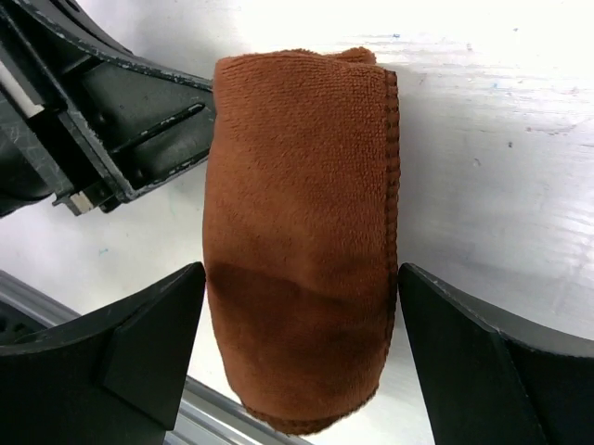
Q: Camera-to-brown towel at x=303, y=171 range?
a: 8.5 inches
b: 14.2 inches
c: 5.0 inches
d: 3.0 inches
A: c
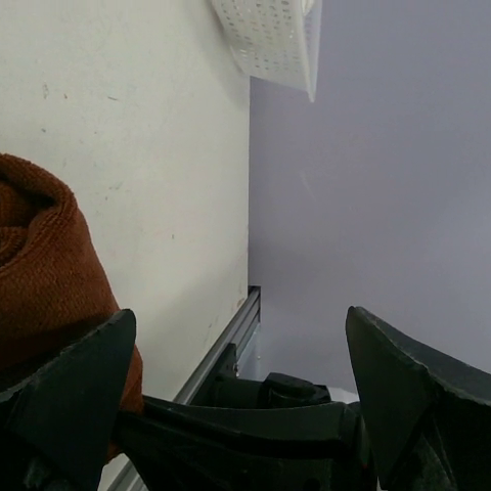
Q: Camera-to-white basket at x=273, y=35 range?
a: 25.4 inches
b: 38.3 inches
c: 16.9 inches
d: 57.6 inches
A: c
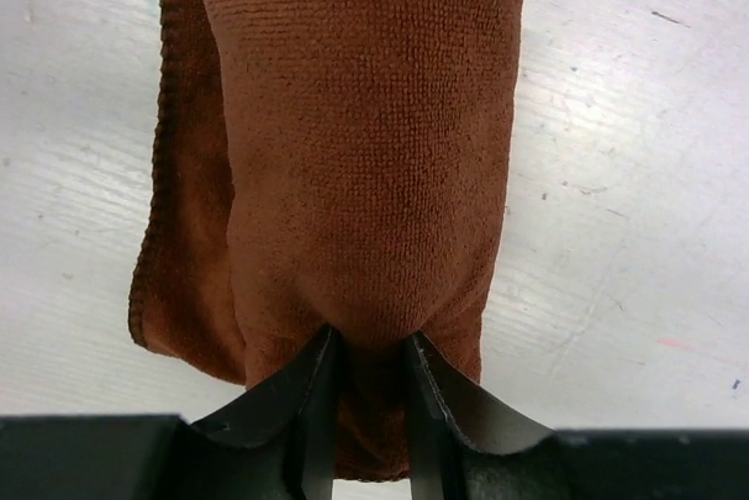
Q: Camera-to-brown towel at x=336, y=106 range?
a: 4.2 inches
b: 16.4 inches
c: 8.3 inches
A: a
